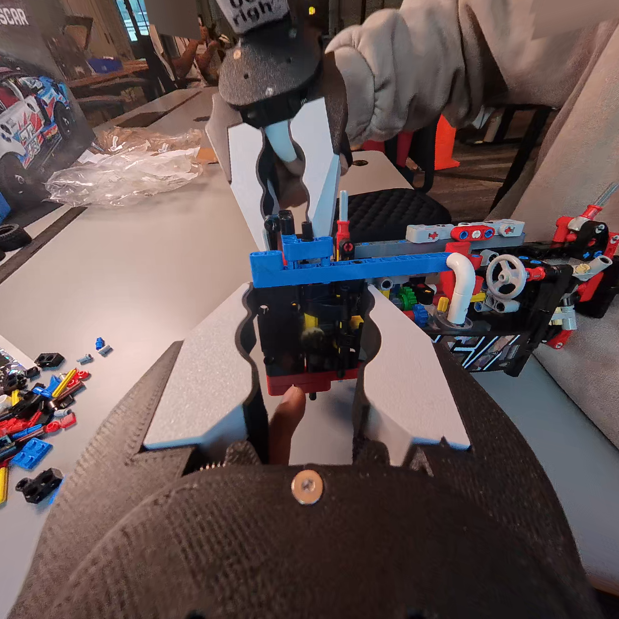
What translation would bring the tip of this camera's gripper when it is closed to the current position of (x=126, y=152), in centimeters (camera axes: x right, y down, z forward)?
(-30.6, -24.7, 28.1)

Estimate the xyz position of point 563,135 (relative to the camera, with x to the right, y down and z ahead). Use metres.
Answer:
(0.195, -0.133, 0.199)

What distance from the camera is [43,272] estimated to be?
0.34 metres

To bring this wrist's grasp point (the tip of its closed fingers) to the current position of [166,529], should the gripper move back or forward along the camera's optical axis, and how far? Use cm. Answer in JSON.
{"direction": "back", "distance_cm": 10.8}

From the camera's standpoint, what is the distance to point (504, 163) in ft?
7.78

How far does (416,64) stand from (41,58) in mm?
605

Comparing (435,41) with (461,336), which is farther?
(435,41)

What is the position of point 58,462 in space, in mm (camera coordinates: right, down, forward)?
(-173, 105, 178)

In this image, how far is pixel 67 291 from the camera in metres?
0.31

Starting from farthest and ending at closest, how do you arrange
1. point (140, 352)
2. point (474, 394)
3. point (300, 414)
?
1. point (140, 352)
2. point (300, 414)
3. point (474, 394)

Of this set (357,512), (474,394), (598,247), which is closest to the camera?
(357,512)

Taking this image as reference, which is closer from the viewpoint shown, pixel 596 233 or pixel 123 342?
pixel 596 233

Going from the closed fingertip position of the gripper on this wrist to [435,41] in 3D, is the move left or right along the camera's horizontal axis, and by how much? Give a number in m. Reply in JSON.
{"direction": "right", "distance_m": 0.119}

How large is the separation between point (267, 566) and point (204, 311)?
0.26 meters

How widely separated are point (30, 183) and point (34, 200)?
0.03m

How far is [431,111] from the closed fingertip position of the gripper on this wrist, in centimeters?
27.5

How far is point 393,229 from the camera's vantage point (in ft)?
1.07

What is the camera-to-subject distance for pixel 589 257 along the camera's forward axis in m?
0.15

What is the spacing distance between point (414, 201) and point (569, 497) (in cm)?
34.5

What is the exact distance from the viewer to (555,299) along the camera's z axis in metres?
0.14

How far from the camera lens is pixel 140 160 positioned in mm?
417

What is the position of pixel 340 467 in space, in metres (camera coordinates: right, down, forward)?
(0.006, 0.032, 0.053)

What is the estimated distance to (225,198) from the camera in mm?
466

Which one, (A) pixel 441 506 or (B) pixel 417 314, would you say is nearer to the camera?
(A) pixel 441 506

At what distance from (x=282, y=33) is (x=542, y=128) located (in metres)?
0.67

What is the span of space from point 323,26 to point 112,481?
531.2 cm

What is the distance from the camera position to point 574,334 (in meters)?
0.18
